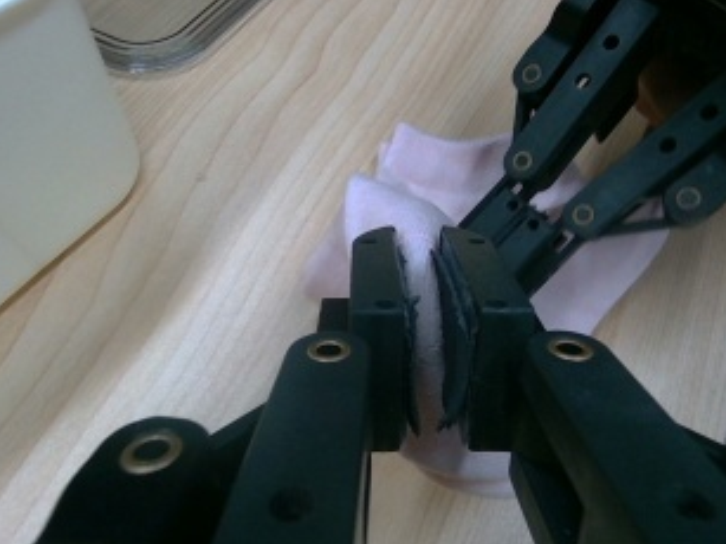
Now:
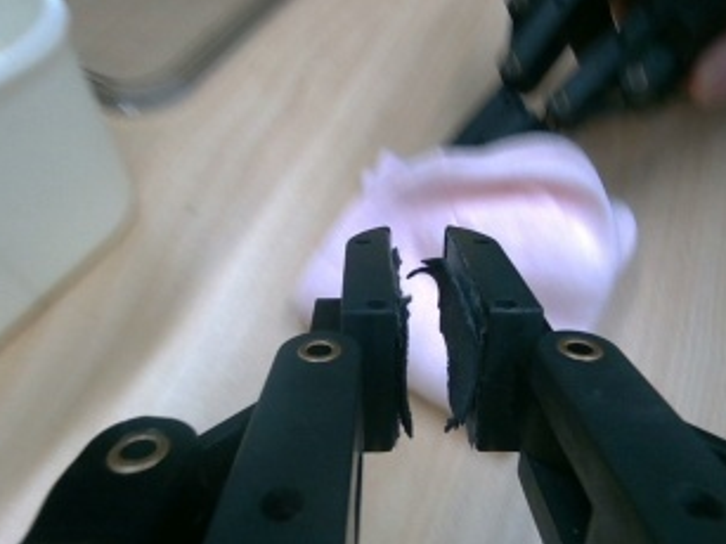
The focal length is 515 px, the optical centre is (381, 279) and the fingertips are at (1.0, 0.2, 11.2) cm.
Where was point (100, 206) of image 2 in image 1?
[103, 168]
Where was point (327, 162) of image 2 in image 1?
[345, 131]
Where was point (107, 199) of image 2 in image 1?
[111, 162]
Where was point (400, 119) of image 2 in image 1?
[424, 88]
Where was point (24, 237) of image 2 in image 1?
[21, 196]
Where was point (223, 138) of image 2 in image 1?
[235, 102]
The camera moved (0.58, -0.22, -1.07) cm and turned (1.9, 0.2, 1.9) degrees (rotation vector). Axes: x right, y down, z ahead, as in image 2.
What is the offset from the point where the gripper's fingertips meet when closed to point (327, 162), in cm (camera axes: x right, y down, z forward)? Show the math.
Match in image 1: (345, 131)
Lens distortion: small
Corrected for the turn = (345, 131) rotated by (-1.9, -0.2, -1.9) degrees = (339, 151)
Shift in x = 339 - 327 = 12 px
Pixels from centre = 339 - 381 = -42 px
Depth = (focal length * move right - pixels from centre * move ahead) / shift = (515 * 0.58 - (-42) * (-1.07)) / 12 = (298.7 - 44.94) / 12 = 253.76 / 12 = 21.1 cm
Right of the camera = (x - centre x) * depth / focal length = (327 - 381) * 21.1 / 515 = -2.2 cm
Down from the camera = (y - centre y) * depth / focal length = (162 - 279) * 21.1 / 515 = -4.8 cm
From the fingertips = (right, down, depth) - fingertips = (-2.2, -4.8, 21.1) - (1.0, 0.2, 11.2) = (-3.2, -5.0, 9.9) cm
Between the fingers? no
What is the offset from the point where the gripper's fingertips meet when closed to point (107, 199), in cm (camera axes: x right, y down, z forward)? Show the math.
Match in image 1: (111, 162)
Lens distortion: small, but the shift is too small to rely on once the turn is undone
Depth ≈ 17.6 cm
Right of the camera = (x - centre x) * depth / focal length = (107 - 381) * 17.6 / 515 = -9.4 cm
Down from the camera = (y - centre y) * depth / focal length = (199 - 279) * 17.6 / 515 = -2.7 cm
From the fingertips = (right, down, depth) - fingertips = (-9.4, -2.7, 17.6) - (1.0, 0.2, 11.2) = (-10.4, -2.9, 6.4) cm
Between the fingers? no
